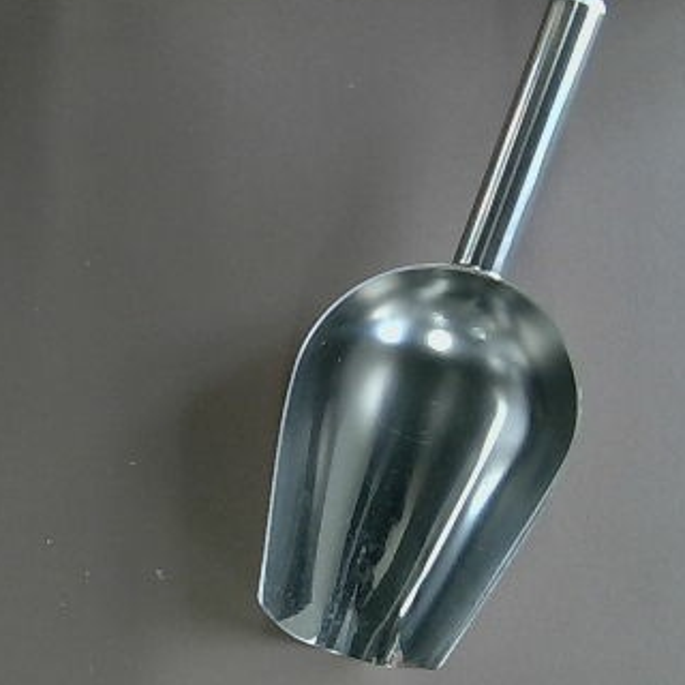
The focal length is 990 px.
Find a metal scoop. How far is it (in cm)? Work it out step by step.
Pixel: (422, 463)
Edge pixels: (366, 278), (575, 382)
Size in the image = sqrt((575 - 366)^2 + (382 - 278)^2) = 233 px
Actual size: about 7.7 cm
Distance = focal length * actual size / size in the image = 990 * 7.7 / 233 = 32.7 cm
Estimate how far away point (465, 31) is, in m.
0.371
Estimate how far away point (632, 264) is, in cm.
36.8
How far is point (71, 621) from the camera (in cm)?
37.1
